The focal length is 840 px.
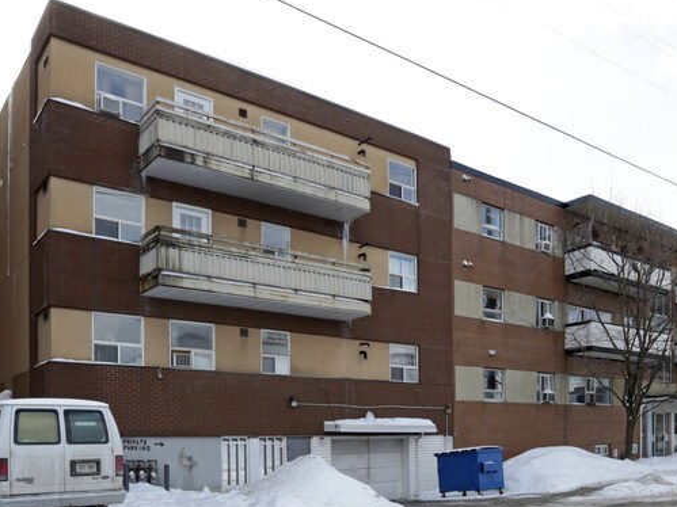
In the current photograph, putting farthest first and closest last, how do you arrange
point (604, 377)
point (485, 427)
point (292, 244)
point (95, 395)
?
point (604, 377), point (485, 427), point (292, 244), point (95, 395)

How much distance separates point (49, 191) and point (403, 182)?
12.0 m

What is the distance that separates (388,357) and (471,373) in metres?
4.50

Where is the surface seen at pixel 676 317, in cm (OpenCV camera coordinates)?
(1332, 254, 3273)

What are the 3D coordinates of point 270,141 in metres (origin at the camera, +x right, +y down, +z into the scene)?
(-1.76, -2.91, 21.99)

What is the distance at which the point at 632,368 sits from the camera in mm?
33534

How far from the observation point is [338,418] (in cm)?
2388

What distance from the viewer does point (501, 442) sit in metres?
29.7

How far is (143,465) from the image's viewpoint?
755 inches

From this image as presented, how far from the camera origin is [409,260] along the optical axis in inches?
1068

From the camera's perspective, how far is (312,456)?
19083 mm

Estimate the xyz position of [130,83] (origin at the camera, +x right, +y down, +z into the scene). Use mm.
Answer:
(-5106, -4196, 20967)

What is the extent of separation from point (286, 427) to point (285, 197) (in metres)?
6.15

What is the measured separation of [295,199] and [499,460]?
29.2ft

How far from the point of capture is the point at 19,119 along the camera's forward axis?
22.6 meters

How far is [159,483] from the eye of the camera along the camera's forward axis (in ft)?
63.9

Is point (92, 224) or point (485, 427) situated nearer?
point (92, 224)

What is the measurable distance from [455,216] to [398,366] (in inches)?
243

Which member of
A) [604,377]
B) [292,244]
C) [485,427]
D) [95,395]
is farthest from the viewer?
[604,377]

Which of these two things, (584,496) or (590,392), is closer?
(584,496)

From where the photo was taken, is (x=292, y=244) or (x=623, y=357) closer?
(x=292, y=244)

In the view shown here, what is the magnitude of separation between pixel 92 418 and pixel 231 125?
33.6 ft

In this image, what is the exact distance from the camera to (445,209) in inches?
1122
